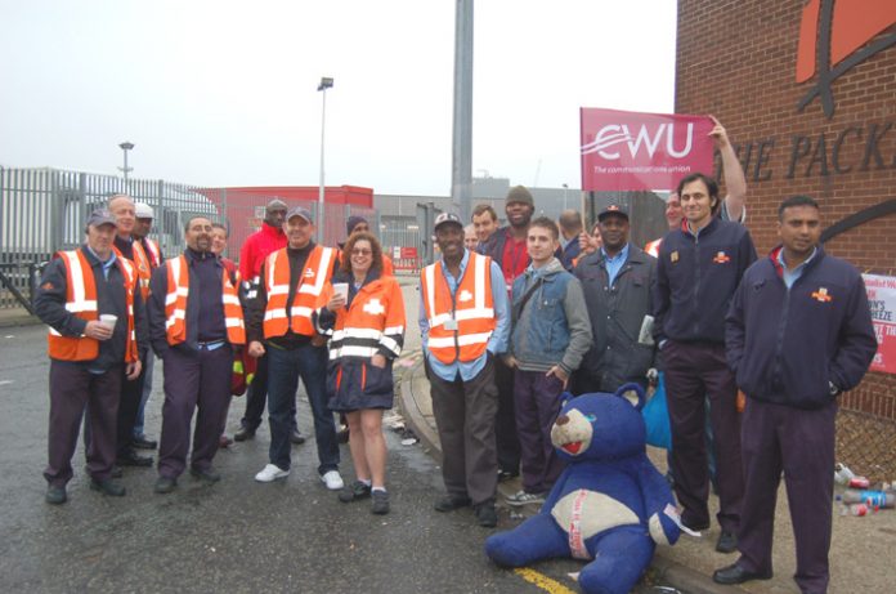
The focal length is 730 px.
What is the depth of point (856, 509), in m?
4.69
